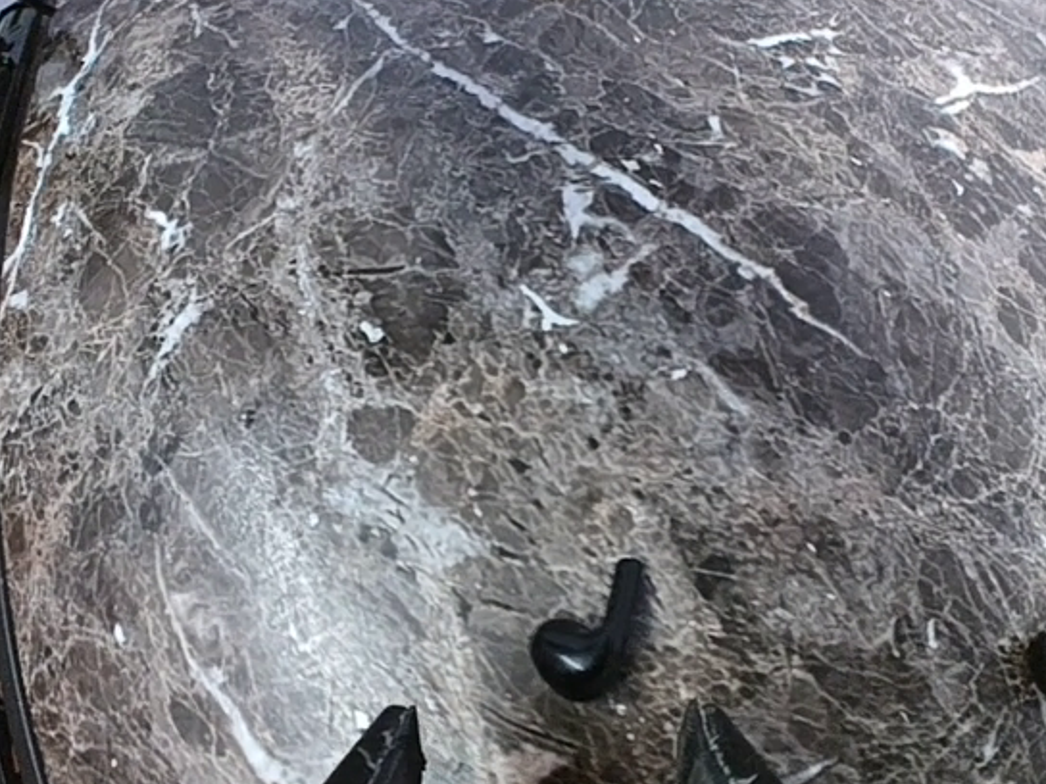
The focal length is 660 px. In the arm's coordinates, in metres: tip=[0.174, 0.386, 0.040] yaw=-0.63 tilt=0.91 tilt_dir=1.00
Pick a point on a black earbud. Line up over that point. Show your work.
Black earbud: pixel (579, 661)
Going straight down, the gripper lands at: (561, 731)
Gap right in the picture: about 0.004 m
Gap up in the picture: about 0.014 m
Picture right, in the arm's axes = (cos(yaw), sin(yaw)) = (cos(-0.63), sin(-0.63)) = (0.808, -0.589)
Picture up, in the arm's axes = (-sin(yaw), cos(yaw)) = (0.589, 0.808)
Move = gap right * picture right + gap up * picture up = 0.004 * (0.808, -0.589) + 0.014 * (0.589, 0.808) = (0.011, 0.009) m
New position = tip + move = (0.174, 0.386) + (0.011, 0.009) = (0.185, 0.395) m
Length of the move = sqrt(0.011^2 + 0.009^2) = 0.014 m
Lined up already (within 0.02 m)? 0.014 < 0.02, so yes
